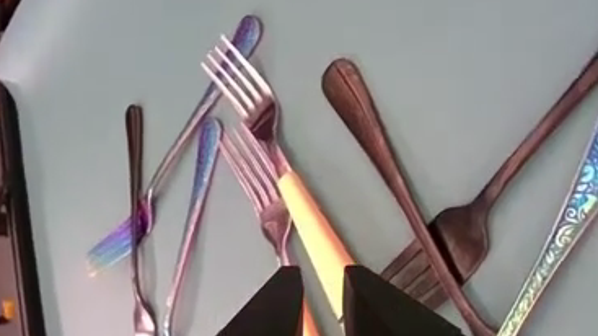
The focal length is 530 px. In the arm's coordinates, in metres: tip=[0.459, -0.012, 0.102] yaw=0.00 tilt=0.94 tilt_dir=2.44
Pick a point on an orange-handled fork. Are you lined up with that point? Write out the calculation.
Orange-handled fork: pixel (308, 219)
Going straight down, the gripper lands at: (522, 291)
Gap right in the picture ≈ -0.087 m
Gap up in the picture ≈ 0.034 m
Picture right, in the arm's axes = (cos(yaw), sin(yaw)) = (cos(0.00), sin(0.00)) = (1.000, 0.000)
Picture up, in the arm's axes = (-sin(yaw), cos(yaw)) = (0.000, 1.000)
Move = gap right × picture right + gap up × picture up = -0.087 × (1.000, 0.000) + 0.034 × (0.000, 1.000) = (-0.087, 0.034) m
Target = tip + move = (0.459, -0.012) + (-0.087, 0.034) = (0.372, 0.022) m
Distance to move = √((-0.087)² + 0.034²) = 0.093 m
Lined up (within 0.02 m)? 0.093 ≥ 0.02, so no
